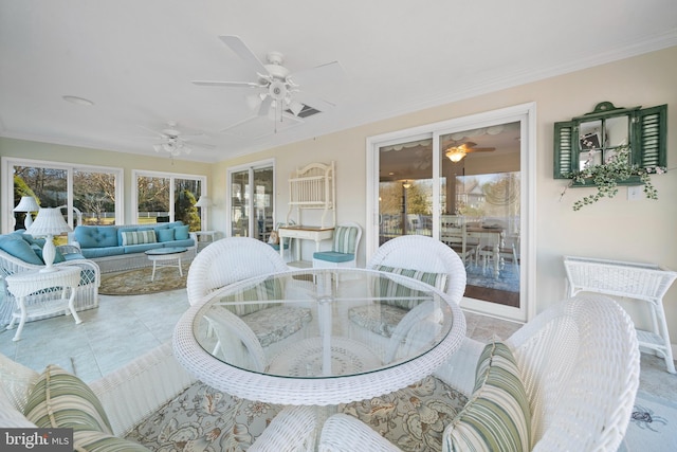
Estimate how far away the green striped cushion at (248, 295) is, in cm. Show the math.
Opposite edges: (220, 302), (283, 284)
Actual size ≈ 39.2 cm
Apparent size = sqrt((283 - 220)^2 + (302 - 284)^2) = 66 px
Focal length ≈ 260 px
Distance = focal length * actual size / apparent size = 260 * 39.2 / 66 = 154.4 cm
